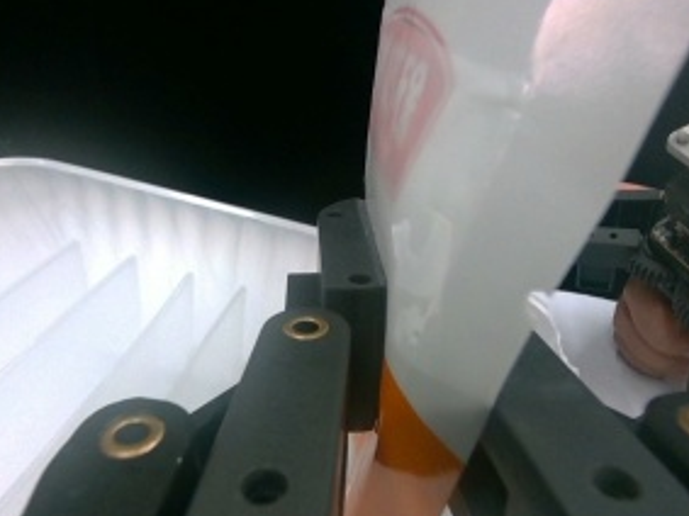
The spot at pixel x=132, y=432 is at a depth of 5.9 cm.
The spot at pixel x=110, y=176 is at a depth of 22.0 cm.
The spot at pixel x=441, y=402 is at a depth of 6.6 cm.
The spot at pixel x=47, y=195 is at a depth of 22.5 cm.
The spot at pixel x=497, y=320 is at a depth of 6.1 cm.
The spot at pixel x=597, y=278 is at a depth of 27.6 cm.
